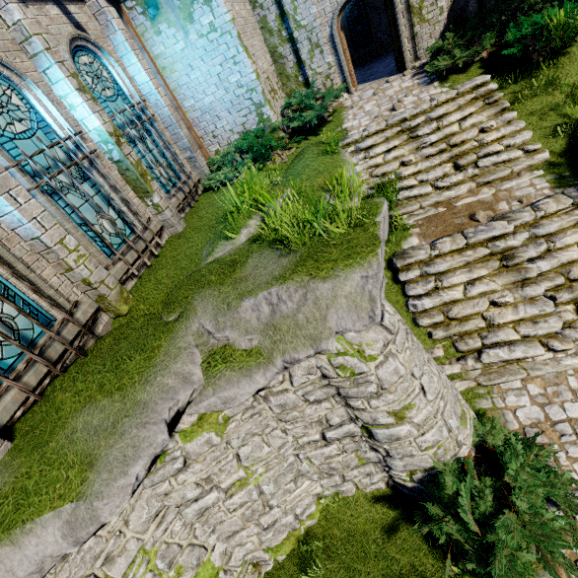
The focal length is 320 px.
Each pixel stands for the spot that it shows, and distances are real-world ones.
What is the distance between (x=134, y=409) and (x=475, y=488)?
15.9ft

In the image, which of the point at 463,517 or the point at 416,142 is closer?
the point at 463,517

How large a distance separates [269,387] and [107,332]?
3692 mm

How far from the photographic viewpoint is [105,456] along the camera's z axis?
364cm

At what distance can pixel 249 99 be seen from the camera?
9.89 metres

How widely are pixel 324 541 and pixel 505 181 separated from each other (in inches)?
347

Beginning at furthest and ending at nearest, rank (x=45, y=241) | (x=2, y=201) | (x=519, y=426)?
(x=519, y=426), (x=45, y=241), (x=2, y=201)

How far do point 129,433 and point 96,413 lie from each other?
27.1 inches

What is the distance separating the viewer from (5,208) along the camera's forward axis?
4921 mm

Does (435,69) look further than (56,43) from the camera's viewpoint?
Yes

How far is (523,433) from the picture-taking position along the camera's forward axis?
563 centimetres

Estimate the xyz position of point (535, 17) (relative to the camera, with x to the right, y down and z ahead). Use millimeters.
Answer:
(6263, -6920, 7670)

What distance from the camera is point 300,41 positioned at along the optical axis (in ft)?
35.9

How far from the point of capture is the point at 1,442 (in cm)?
421

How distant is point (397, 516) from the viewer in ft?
18.1

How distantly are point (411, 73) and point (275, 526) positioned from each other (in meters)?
13.6

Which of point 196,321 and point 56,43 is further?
point 56,43

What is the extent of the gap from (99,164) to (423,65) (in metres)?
11.0

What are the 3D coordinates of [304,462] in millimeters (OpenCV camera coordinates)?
(264, 2926, 5446)

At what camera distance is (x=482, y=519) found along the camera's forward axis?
4371 mm

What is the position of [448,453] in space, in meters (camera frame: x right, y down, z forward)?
(2.52, 2.58, 5.01)

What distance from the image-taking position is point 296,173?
27.7 ft

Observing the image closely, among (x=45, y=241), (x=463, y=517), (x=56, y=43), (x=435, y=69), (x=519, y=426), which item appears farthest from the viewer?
(x=435, y=69)
